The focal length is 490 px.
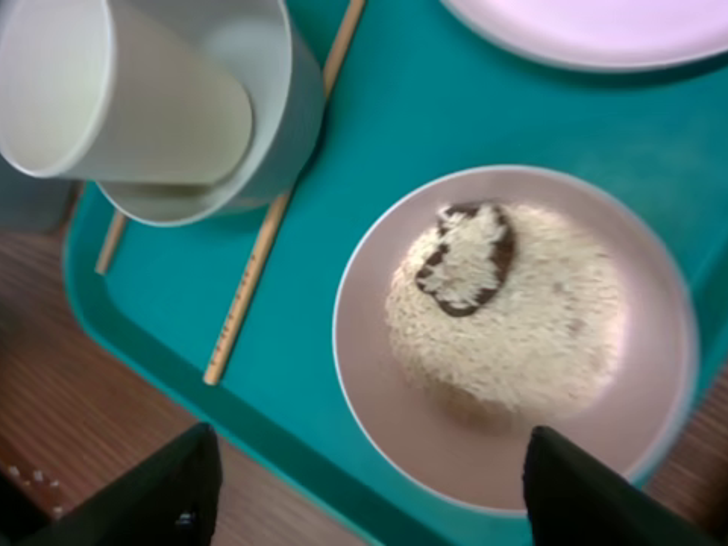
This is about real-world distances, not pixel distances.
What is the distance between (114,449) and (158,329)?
81 mm

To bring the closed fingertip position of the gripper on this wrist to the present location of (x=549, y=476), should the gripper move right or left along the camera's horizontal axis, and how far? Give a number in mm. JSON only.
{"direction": "right", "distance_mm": 30}

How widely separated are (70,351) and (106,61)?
0.667 ft

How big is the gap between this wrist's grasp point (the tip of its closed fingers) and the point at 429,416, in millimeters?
112

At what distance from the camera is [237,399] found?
0.26 m

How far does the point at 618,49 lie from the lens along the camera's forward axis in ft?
0.60

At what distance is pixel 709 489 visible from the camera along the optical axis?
0.19 metres

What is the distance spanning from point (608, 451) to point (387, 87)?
176mm

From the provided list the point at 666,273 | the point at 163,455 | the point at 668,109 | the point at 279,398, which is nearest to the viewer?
the point at 163,455

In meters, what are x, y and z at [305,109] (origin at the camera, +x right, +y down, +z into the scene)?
(-0.024, -0.068, 0.207)

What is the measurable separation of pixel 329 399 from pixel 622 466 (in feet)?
0.43

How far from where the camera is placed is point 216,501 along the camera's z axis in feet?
0.31

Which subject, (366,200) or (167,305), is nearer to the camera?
(366,200)

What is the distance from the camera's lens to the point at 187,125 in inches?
7.67

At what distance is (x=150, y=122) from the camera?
18.0 centimetres

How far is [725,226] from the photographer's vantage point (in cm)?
18.5

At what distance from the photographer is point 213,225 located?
261mm

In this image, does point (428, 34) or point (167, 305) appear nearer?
point (428, 34)

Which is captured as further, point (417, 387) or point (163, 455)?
point (417, 387)

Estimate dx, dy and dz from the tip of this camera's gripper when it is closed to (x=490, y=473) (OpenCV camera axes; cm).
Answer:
(4.7, 4.1, 8.9)

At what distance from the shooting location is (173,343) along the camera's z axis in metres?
0.27

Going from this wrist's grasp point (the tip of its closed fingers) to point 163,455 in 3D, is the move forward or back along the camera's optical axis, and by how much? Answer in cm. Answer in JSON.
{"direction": "back", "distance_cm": 1.7}

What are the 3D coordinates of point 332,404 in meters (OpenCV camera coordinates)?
(-0.015, 0.064, 0.241)

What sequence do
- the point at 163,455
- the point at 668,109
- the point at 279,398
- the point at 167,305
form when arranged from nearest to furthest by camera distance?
the point at 163,455
the point at 668,109
the point at 279,398
the point at 167,305

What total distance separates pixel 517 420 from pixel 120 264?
0.748 feet

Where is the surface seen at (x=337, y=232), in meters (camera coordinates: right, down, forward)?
(-0.013, -0.019, 0.238)

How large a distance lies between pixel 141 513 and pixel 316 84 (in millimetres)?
188
